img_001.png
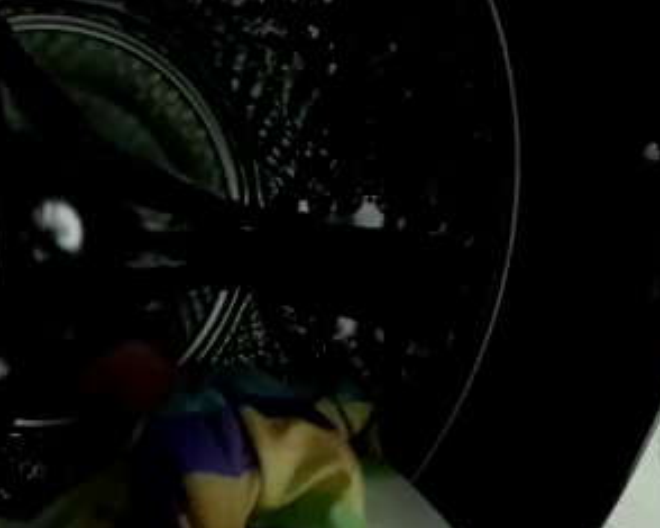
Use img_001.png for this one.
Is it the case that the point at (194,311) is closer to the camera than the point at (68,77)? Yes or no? No
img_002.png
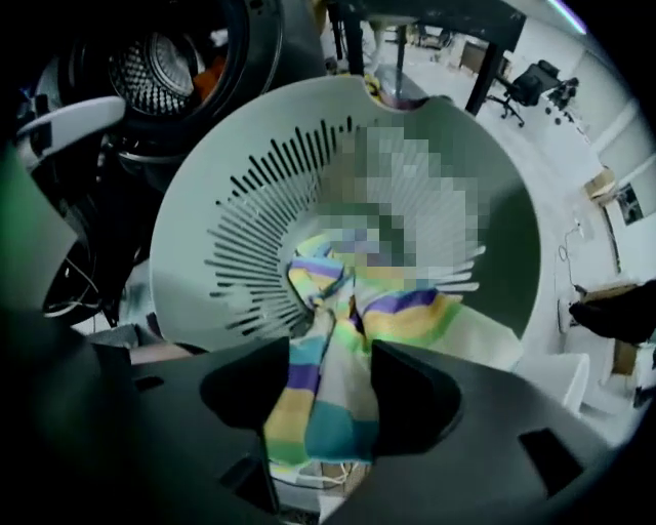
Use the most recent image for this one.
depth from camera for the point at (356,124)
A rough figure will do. 20 cm
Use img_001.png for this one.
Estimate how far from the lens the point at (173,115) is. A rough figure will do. 41 cm
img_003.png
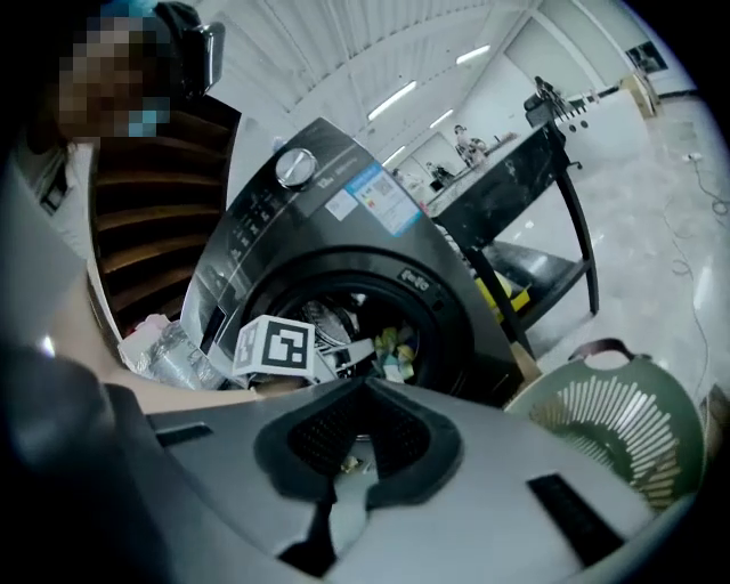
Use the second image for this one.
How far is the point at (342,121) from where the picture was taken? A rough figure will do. 19 cm
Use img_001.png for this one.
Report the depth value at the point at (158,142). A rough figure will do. 40 cm
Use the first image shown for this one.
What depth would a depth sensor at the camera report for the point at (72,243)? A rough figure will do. 33 cm
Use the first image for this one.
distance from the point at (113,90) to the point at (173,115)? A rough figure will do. 8 cm
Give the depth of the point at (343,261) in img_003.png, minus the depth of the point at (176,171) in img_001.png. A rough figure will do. -15 cm
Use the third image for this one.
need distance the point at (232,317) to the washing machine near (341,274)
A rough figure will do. 24 cm
